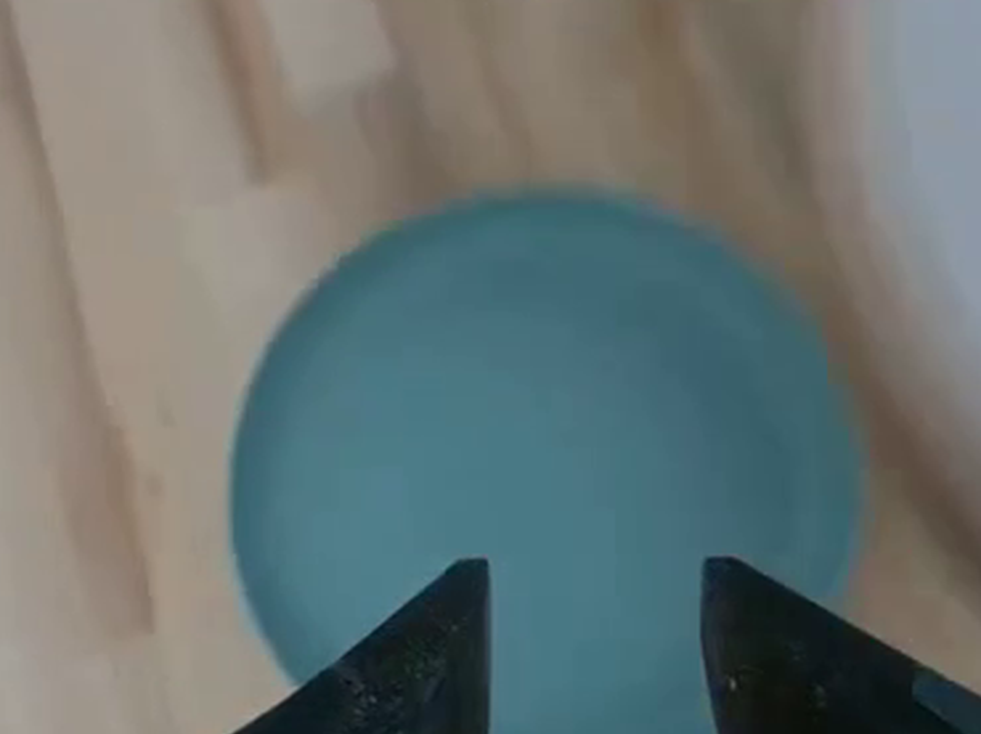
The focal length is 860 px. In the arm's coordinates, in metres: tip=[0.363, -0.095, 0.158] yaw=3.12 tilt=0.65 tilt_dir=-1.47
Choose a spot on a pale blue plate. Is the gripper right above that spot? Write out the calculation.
Pale blue plate: pixel (544, 465)
Where the gripper would land: (608, 649)
Gap right in the picture ≈ -0.019 m
Gap up in the picture ≈ 0.059 m
Picture right, in the arm's axes = (cos(yaw), sin(yaw)) = (cos(3.12), sin(3.12)) = (-1.000, 0.022)
Picture up, in the arm's axes = (-sin(yaw), cos(yaw)) = (-0.022, -1.000)
Move = gap right × picture right + gap up × picture up = -0.019 × (-1.000, 0.022) + 0.059 × (-0.022, -1.000) = (0.018, -0.059) m
Goal = tip + move = (0.363, -0.095) + (0.018, -0.059) = (0.381, -0.154) m
Length of the move = √(0.018² + (-0.059)²) = 0.062 m
Lined up (within 0.02 m)? 0.062 ≥ 0.02, so no
